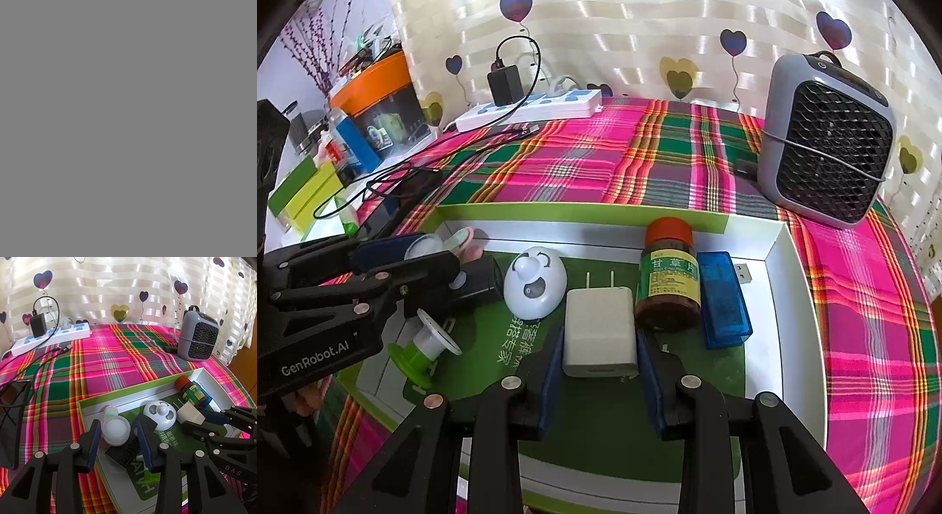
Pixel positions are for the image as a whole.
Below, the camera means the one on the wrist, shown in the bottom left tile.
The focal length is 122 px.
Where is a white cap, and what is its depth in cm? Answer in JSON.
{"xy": [115, 430], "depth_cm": 10.8}
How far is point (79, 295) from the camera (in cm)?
28.5
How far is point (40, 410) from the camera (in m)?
0.156
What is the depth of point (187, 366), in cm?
25.5
